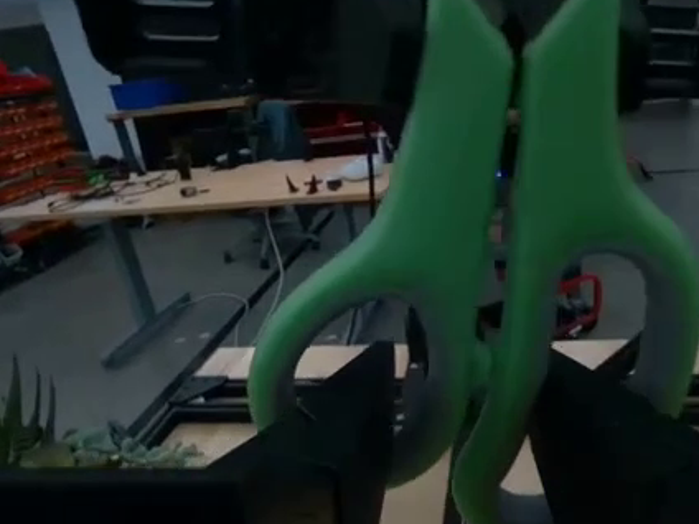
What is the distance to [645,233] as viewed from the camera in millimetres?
76

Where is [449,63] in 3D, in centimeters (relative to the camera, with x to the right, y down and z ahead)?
(1.4, -2.8, 7.6)

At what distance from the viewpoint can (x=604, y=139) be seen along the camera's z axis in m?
0.074

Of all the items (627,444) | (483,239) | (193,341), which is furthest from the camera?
(193,341)

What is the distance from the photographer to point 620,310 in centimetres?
238.7

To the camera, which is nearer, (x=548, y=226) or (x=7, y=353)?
(x=548, y=226)

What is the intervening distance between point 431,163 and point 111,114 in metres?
5.285

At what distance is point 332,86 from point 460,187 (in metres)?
0.052

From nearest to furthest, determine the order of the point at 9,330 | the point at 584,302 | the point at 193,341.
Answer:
the point at 584,302
the point at 193,341
the point at 9,330

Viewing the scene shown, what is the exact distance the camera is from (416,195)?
8.1cm

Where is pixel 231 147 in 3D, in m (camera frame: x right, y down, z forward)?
(-0.683, -0.677, 3.301)

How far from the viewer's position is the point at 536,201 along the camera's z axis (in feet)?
0.258

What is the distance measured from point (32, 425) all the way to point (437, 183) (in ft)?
1.232

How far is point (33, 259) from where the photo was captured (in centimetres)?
430.6

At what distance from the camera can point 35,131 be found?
14.618 ft

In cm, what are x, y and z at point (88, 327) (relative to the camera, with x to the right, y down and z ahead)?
(-146.6, 37.3, 322.0)

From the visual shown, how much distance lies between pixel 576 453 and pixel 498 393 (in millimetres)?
17

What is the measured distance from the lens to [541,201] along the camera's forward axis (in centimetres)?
7.8

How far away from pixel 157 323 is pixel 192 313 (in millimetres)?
202

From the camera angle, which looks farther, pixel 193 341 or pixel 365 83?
pixel 193 341

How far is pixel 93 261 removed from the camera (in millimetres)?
4361

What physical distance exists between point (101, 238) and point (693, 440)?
525.4 centimetres

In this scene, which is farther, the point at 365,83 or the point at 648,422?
the point at 365,83
